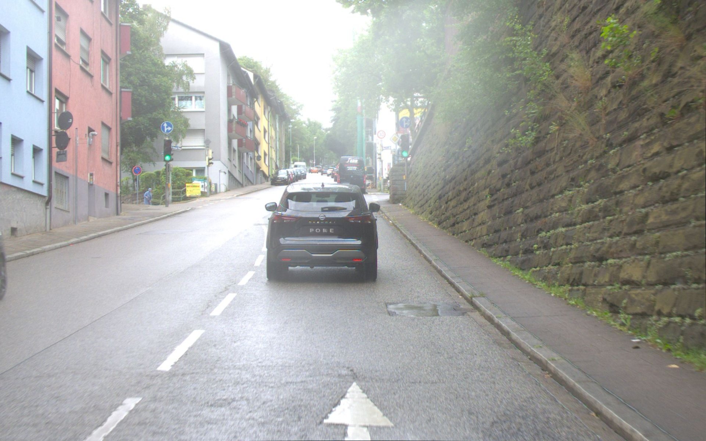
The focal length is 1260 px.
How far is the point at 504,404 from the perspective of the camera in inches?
363

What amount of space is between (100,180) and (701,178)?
36.6 metres

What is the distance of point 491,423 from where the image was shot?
28.2ft

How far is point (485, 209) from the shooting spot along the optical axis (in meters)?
28.1

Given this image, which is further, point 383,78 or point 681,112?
point 383,78

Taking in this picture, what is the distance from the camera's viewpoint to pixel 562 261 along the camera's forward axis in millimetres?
18016

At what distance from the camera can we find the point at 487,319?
602 inches

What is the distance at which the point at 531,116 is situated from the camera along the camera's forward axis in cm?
2281

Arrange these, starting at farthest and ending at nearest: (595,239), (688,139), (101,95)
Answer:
(101,95) → (595,239) → (688,139)

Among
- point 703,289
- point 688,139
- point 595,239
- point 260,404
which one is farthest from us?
point 595,239

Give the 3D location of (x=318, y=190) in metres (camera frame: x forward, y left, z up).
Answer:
(19.83, 0.50, 0.40)

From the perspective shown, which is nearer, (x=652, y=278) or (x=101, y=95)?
(x=652, y=278)

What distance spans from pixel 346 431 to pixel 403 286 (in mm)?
11675

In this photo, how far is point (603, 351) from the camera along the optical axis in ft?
37.8

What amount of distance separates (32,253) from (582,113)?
14775 mm

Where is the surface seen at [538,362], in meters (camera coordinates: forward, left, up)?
(11.72, -1.75, -1.36)

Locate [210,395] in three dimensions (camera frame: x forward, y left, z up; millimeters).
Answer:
(9521, 1059, -1349)

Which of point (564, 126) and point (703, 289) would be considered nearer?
point (703, 289)

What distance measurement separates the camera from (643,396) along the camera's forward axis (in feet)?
29.5

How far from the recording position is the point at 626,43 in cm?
1439

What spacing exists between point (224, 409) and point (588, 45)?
11.3 metres

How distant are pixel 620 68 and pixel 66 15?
1130 inches

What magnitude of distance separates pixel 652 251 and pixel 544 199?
7689 millimetres
